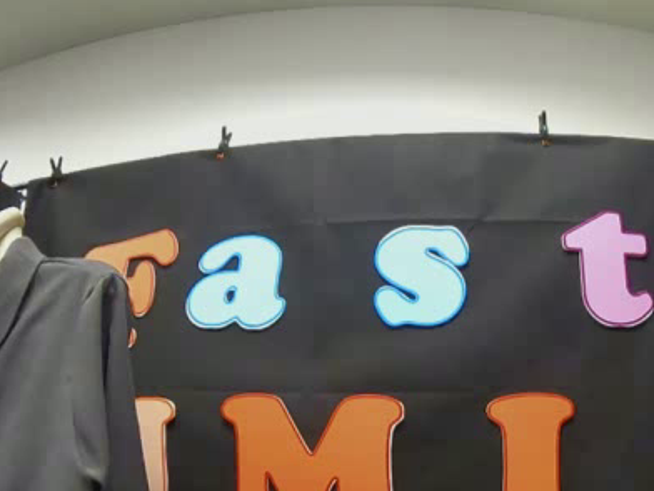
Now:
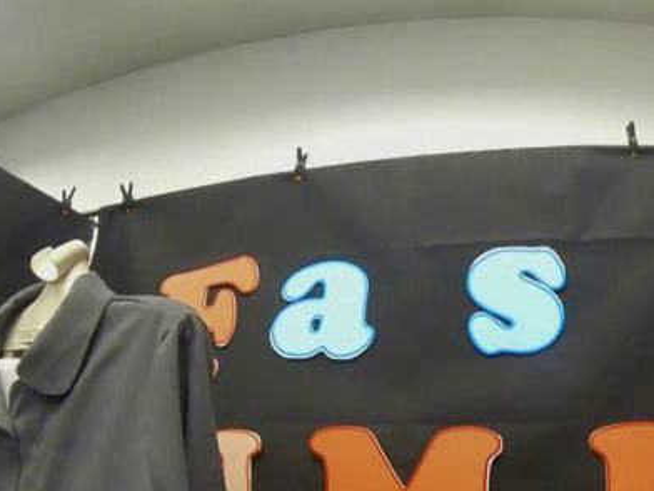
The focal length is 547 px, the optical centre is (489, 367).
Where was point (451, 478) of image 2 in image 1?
[355, 444]
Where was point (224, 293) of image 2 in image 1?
[144, 264]
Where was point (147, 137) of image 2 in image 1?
[79, 114]
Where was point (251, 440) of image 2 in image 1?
[166, 407]
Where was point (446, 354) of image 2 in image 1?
[353, 326]
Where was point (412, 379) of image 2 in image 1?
[320, 350]
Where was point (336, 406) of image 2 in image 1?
[247, 375]
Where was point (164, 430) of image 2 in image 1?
[87, 378]
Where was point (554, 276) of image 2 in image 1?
[458, 254]
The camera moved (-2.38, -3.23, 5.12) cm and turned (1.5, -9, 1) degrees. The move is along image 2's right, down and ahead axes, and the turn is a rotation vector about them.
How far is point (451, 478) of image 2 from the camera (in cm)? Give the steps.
In image 1: (355, 444)
Lens distortion: too large to triangulate
Depth: about 101.4 cm
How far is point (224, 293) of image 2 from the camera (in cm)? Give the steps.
In image 1: (144, 264)
Lens distortion: too large to triangulate
Depth: about 119.8 cm
